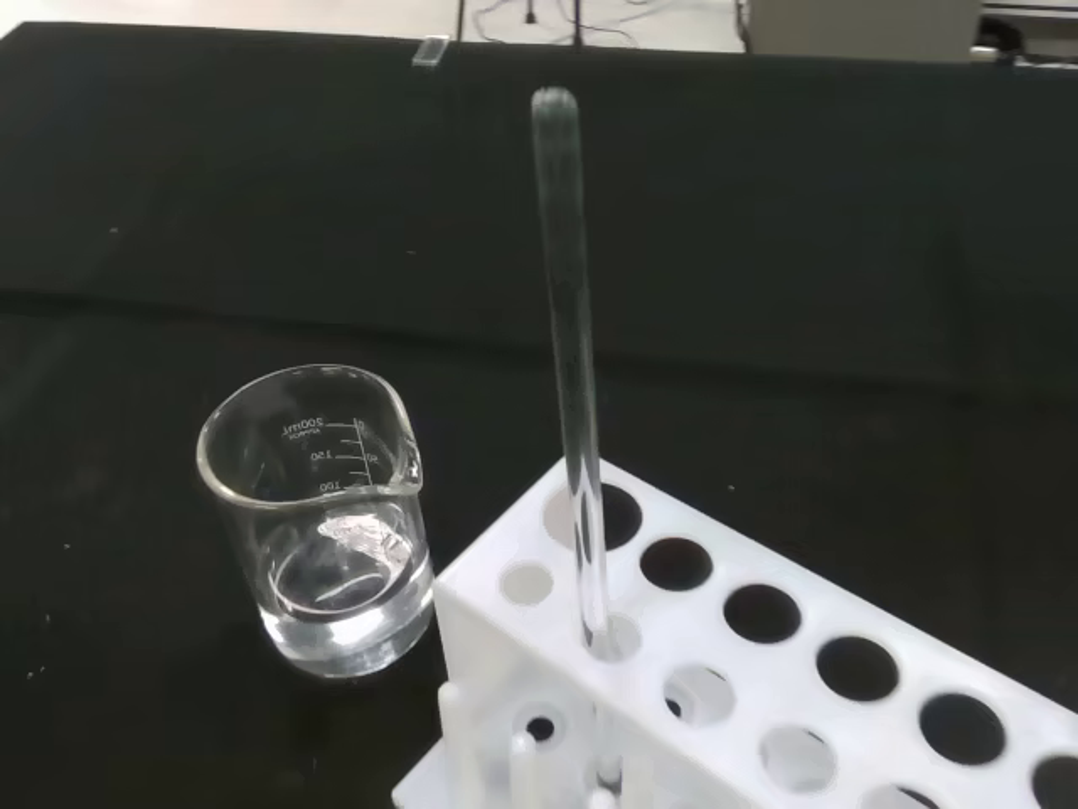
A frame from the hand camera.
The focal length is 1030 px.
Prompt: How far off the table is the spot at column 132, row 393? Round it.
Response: about 0 inches

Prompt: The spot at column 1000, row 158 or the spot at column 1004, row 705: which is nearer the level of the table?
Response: the spot at column 1000, row 158

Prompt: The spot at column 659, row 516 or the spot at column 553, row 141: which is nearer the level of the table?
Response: the spot at column 659, row 516

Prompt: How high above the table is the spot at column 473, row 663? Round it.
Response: about 2 inches

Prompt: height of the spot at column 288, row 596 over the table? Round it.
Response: about 2 inches

